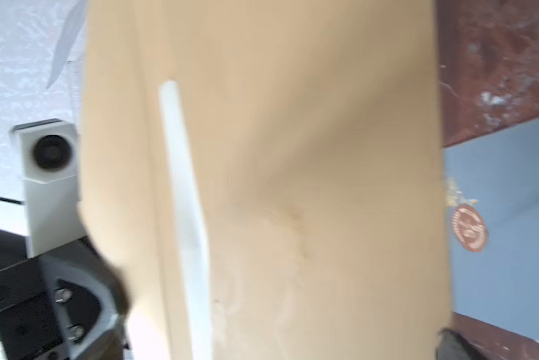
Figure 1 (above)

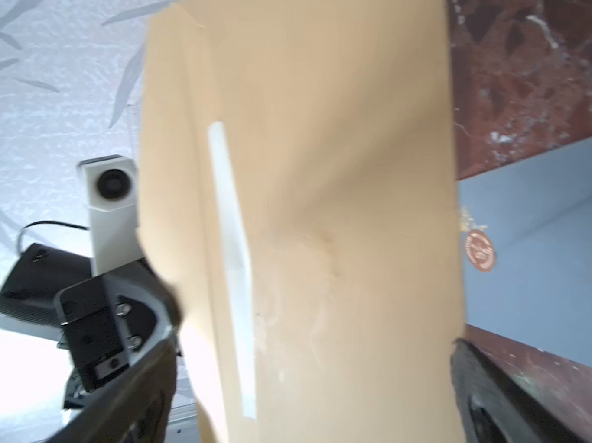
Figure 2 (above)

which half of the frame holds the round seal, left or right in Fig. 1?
right
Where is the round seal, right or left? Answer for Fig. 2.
right
